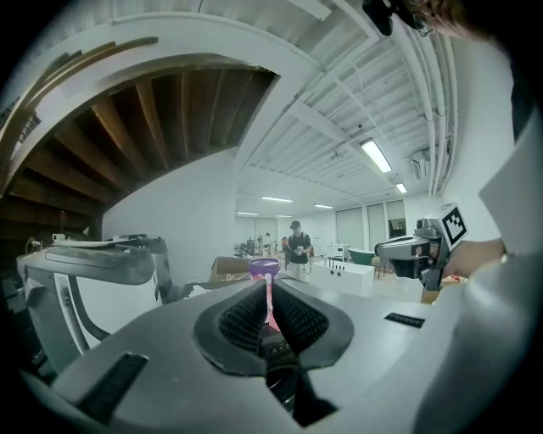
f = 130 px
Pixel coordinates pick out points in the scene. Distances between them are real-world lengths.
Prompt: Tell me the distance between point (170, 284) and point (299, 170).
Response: 303.9 centimeters

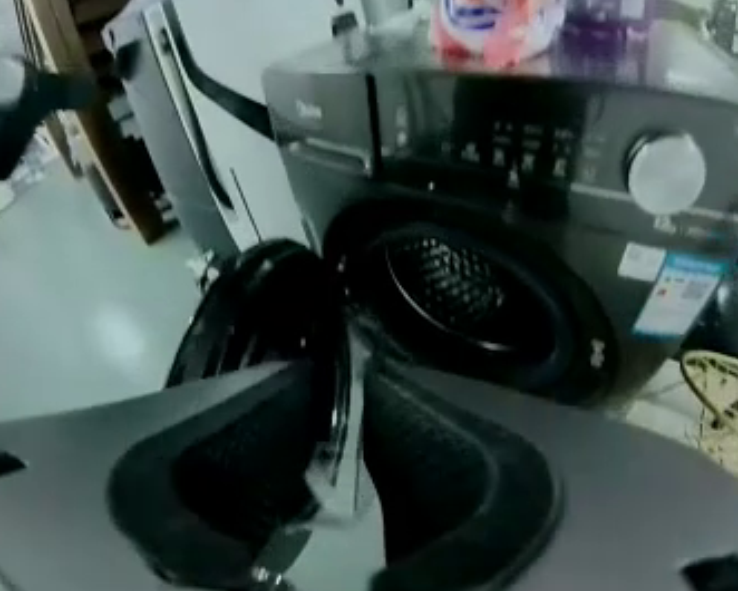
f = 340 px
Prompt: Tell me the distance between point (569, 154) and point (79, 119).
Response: 173.0 centimeters

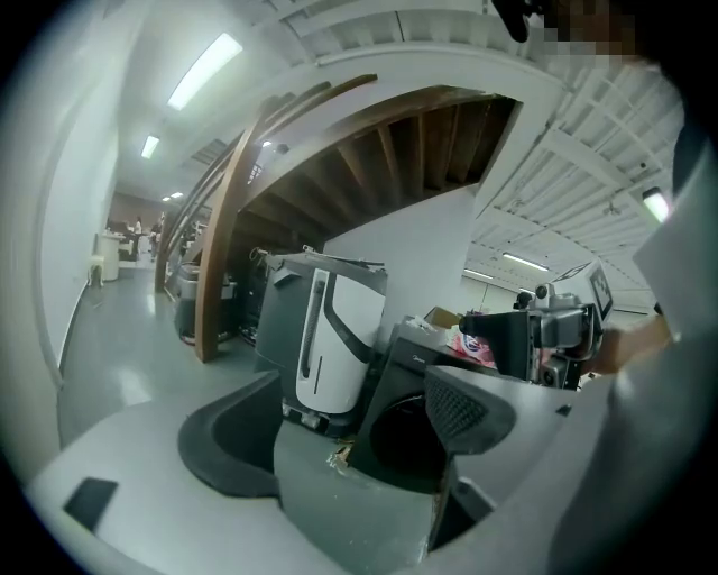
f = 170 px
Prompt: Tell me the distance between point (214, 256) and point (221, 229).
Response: 20.2 centimeters

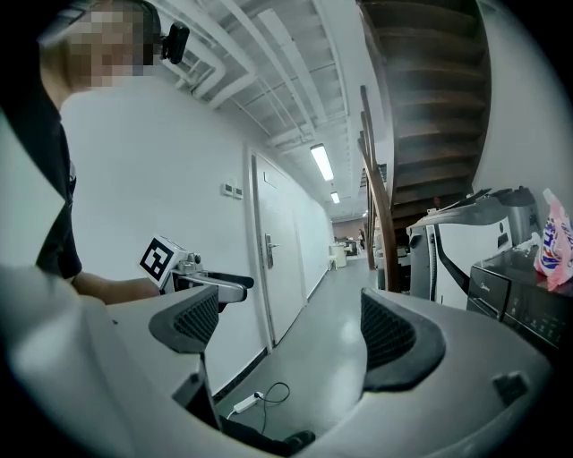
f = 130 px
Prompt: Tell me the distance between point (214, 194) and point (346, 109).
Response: 159.9 centimeters

